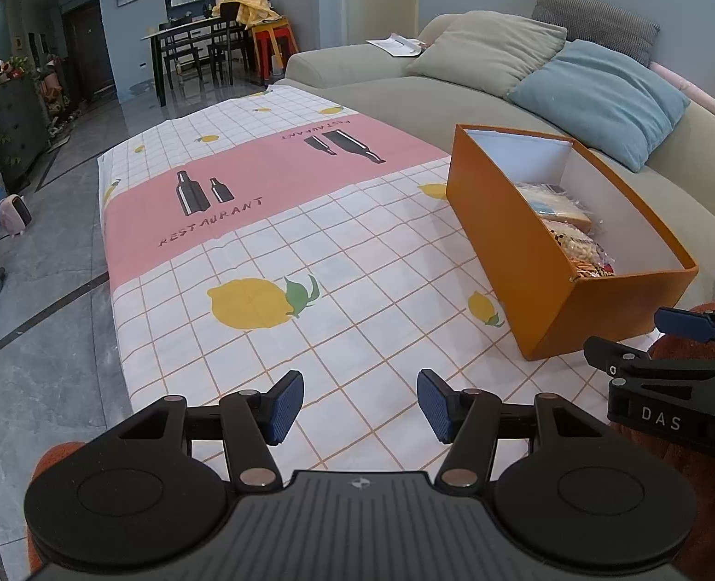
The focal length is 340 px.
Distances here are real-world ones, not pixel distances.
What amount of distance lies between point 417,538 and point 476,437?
1.40 inches

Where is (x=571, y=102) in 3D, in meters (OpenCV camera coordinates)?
(0.543, -0.483, 0.651)

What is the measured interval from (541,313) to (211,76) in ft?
13.468

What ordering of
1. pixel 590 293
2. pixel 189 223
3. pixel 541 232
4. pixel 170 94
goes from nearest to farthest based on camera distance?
pixel 590 293
pixel 541 232
pixel 189 223
pixel 170 94

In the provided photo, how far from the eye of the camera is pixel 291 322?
1.078 feet

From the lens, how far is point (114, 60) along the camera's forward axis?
2766 millimetres

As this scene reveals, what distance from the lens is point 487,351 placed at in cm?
30.3

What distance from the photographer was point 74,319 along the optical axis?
818 millimetres

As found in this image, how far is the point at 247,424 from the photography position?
3.16 inches

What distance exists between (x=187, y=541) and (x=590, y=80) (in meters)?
1.073

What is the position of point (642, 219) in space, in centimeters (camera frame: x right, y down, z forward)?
(35.3, -9.0, 30.9)

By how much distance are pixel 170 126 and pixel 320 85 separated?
1.613 feet

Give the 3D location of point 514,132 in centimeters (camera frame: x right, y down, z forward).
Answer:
(22.1, -22.4, 41.0)

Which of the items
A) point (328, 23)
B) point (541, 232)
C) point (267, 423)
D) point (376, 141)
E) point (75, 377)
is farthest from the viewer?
point (328, 23)

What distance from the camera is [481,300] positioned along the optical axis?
1.132 feet

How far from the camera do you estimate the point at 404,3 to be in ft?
6.726

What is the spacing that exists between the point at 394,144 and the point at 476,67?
0.561m

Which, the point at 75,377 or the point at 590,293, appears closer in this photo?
the point at 590,293

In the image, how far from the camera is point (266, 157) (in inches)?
22.69

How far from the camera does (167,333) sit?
318 mm

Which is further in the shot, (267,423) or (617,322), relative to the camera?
(617,322)

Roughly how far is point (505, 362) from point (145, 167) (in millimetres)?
740
